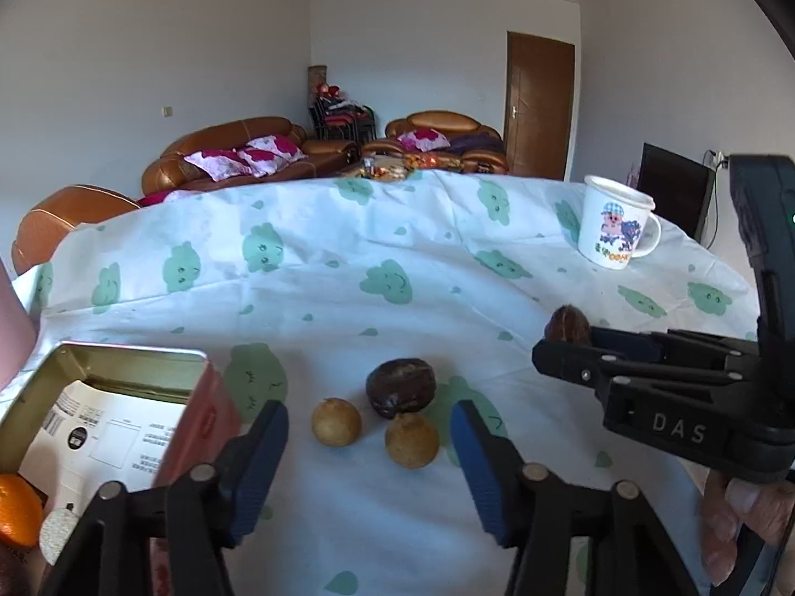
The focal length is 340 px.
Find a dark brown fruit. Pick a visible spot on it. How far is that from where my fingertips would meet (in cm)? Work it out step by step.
Where the fingertips would meet: pixel (367, 409), depth: about 13.1 cm
Dark brown fruit: pixel (400, 386), depth: about 17.2 cm
Forward = object depth - fingertip depth = 17.2 - 13.1 = 4.1 cm
Right of the fingertips: about 1.7 cm
Down from the fingertips: about -0.1 cm
Total distance = sqrt(forward^2 + right^2 + down^2) = sqrt(4.1^2 + 1.7^2 + (-0.1)^2) = 4.4 cm
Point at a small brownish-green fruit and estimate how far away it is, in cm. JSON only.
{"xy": [409, 438], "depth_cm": 14.7}
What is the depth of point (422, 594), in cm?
10.3
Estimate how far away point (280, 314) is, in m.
0.258
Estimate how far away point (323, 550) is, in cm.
12.1
